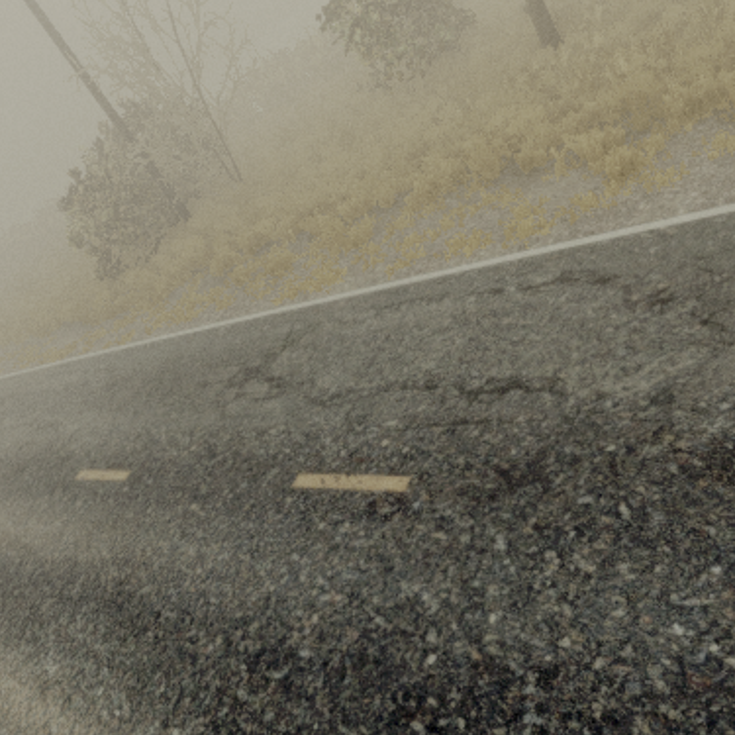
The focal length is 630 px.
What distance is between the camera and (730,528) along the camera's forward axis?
4008mm

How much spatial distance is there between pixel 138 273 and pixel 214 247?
2.56 m

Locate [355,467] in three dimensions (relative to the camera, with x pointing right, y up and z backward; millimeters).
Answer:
(-126, -1037, -6402)

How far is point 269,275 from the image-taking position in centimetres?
1275

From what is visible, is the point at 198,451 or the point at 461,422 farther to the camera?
the point at 198,451

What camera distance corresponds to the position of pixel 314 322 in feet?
31.5

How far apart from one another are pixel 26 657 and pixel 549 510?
248 inches

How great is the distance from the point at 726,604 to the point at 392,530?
262 centimetres

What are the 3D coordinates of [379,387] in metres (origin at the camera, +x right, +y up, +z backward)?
(0.13, -0.24, -7.28)

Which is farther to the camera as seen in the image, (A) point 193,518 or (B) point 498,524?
(A) point 193,518

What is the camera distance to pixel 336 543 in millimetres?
5748

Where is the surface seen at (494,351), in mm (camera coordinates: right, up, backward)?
(1337, 154, -6657)

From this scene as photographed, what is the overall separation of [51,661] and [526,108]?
415 inches

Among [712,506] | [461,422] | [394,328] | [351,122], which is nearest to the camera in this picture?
[712,506]

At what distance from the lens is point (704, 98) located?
8.40 meters

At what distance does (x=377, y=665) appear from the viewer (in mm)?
4609

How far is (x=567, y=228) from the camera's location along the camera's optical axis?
8.12m

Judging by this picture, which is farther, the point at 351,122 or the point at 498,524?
the point at 351,122

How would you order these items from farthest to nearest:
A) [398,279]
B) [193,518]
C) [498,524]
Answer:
[398,279]
[193,518]
[498,524]

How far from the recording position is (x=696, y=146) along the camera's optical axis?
26.3ft

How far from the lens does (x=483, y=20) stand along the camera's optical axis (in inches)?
652

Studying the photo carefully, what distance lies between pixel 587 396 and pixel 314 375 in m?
3.83

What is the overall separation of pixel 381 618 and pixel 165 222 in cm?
1796
